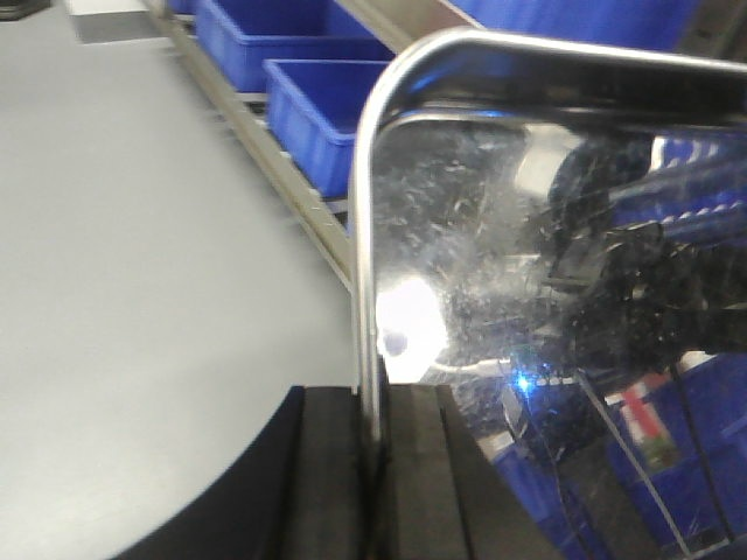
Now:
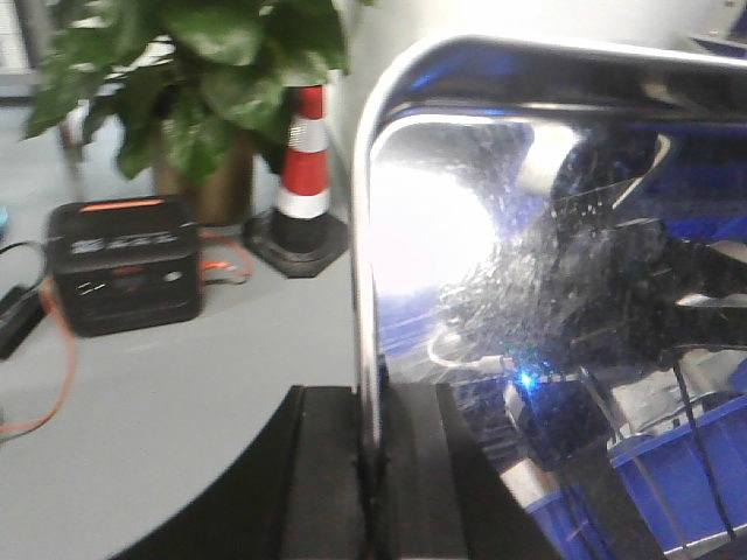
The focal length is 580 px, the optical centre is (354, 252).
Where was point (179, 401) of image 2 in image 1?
[178, 401]
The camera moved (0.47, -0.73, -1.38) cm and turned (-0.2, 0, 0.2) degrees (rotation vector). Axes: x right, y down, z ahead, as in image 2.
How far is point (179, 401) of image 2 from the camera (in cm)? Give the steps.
Same point in image 1: (178, 401)
Lens distortion: small
Corrected for the turn = (178, 401) rotated by (0.2, 0, -0.2) degrees = (179, 399)
Disparity in y = 399 - 401 = -2 px, too small to triangulate
Estimated depth ≈ 117.9 cm
